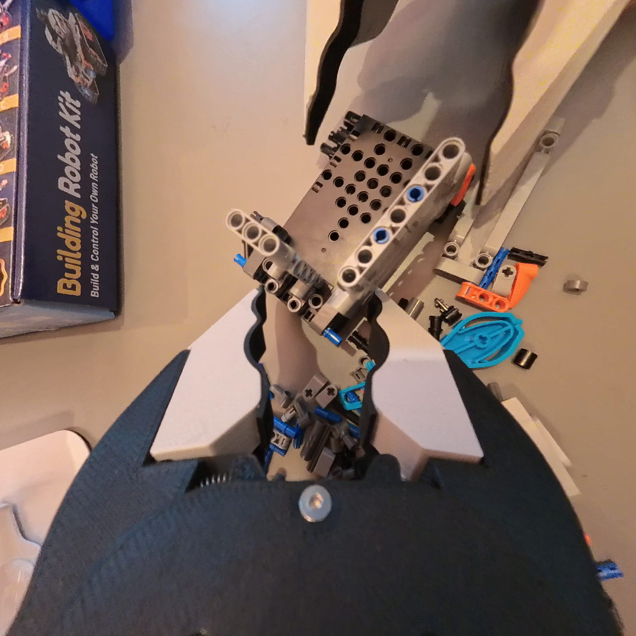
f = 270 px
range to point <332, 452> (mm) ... 150
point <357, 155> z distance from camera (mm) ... 141
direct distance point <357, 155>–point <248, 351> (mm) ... 118
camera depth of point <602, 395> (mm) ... 124
